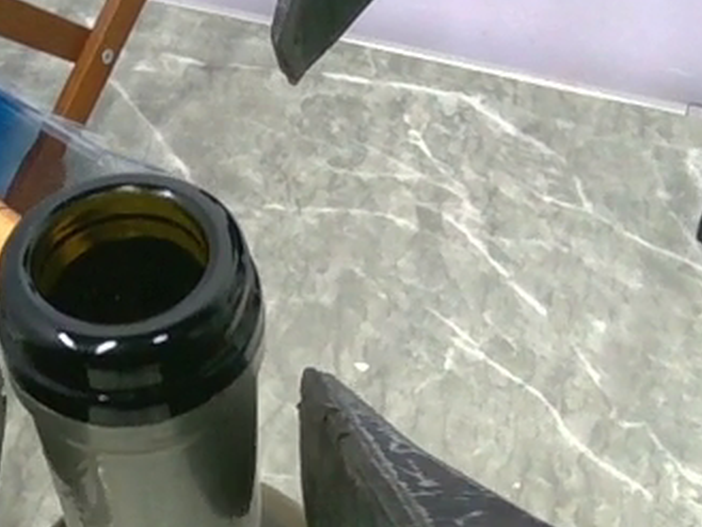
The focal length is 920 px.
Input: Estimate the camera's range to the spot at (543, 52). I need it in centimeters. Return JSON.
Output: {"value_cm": 65.0}
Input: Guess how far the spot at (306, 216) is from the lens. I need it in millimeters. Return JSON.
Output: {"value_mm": 518}
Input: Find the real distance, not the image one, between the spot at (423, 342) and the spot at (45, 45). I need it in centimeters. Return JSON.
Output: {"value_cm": 23.8}
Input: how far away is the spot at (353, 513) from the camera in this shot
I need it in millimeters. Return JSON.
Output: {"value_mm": 101}
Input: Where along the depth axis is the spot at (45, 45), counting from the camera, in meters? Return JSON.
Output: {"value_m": 0.443}
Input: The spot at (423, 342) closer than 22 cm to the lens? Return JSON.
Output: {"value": false}
